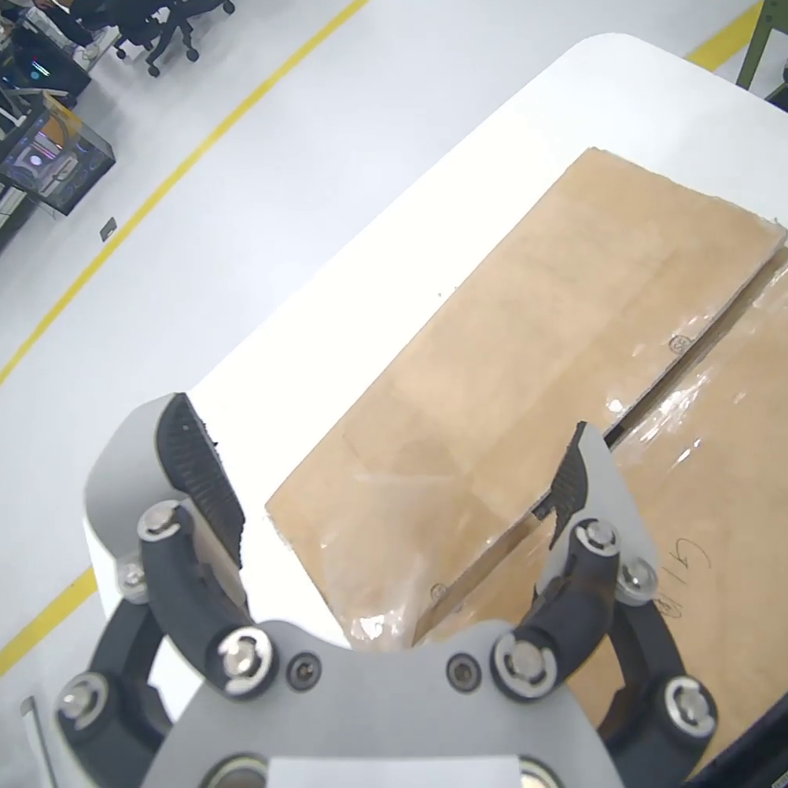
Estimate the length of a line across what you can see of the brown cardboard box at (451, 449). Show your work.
Actual span ~ 30.1 cm
Edge pixels: (321, 591), (690, 190)
Span in the image = sqrt((690 - 321)**2 + (591 - 190)**2) = 545 px
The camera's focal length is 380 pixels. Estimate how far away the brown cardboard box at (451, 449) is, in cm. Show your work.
Distance from the camera = focal length * actual span / span in the image = 380 * 30.1 / 545 = 21.0 cm
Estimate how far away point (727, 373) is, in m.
0.167
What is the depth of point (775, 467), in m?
0.153
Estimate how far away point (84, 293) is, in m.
1.862
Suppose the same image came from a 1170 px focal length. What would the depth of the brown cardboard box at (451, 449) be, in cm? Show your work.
Distance from the camera = focal length * actual span / span in the image = 1170 * 30.1 / 545 = 64.6 cm
